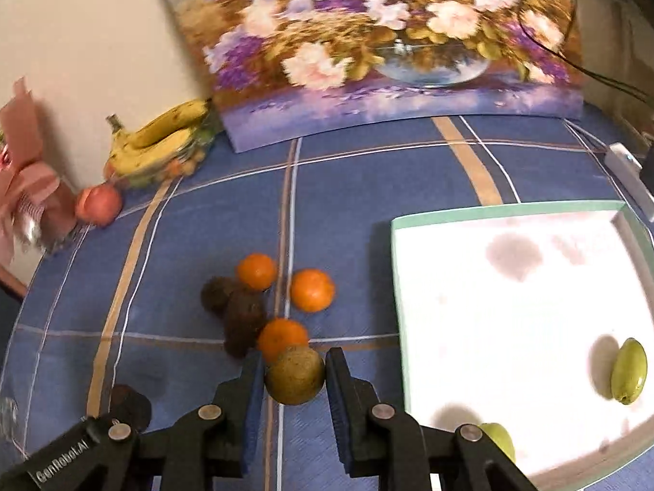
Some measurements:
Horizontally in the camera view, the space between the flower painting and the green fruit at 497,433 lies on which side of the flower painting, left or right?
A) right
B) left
A
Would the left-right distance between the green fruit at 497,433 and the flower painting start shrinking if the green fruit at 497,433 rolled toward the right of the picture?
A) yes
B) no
B
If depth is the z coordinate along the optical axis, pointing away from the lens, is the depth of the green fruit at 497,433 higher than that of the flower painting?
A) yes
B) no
B
